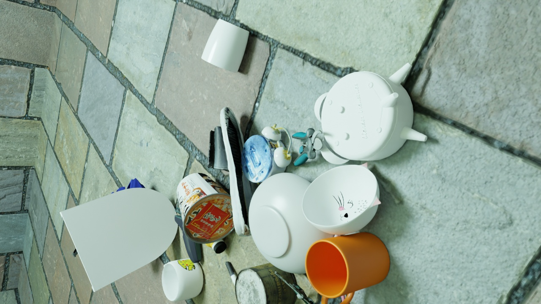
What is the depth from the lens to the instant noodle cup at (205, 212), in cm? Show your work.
Opposite edges: (203, 173), (203, 243)
Real span parallel to the image plane ≈ 15.2 cm
Apparent span = 243 - 173 = 70 px
Focal length ≈ 390 px
Depth = focal length × real span / apparent span = 390 × 15.2 / 70 = 84.7 cm
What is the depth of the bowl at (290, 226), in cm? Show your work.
Opposite edges: (266, 179), (305, 272)
Real span parallel to the image plane ≈ 17.1 cm
Apparent span = √((305 - 266)² + (272 - 179)²) = 101 px
Depth = focal length × real span / apparent span = 390 × 17.1 / 101 = 66.0 cm
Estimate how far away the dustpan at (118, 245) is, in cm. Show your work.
Opposite edges: (76, 251), (174, 209)
Real span parallel to the image plane ≈ 26.4 cm
Apparent span = √((174 - 76)² + (251 - 209)²) = 107 px
Depth = focal length × real span / apparent span = 390 × 26.4 / 107 = 96.2 cm
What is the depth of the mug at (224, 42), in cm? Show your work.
Opposite edges: (235, 25), (218, 67)
Real span parallel to the image plane ≈ 9.7 cm
Apparent span = √((235 - 218)² + (67 - 25)²) = 45 px
Depth = focal length × real span / apparent span = 390 × 9.7 / 45 = 84.1 cm
